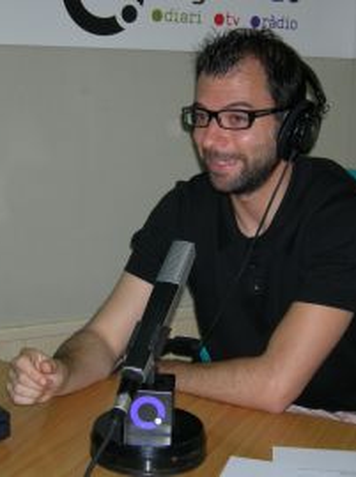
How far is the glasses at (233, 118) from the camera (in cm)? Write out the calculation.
Edges: (182, 108), (286, 110)
True span ≈ 16.8 cm
Span in pixels = √((286 − 182)² + (110 − 108)²) = 104 px
Focal length ≈ 920 px
Distance from the camera = focal length × true span / span in pixels = 920 × 16.8 / 104 = 148.6 cm
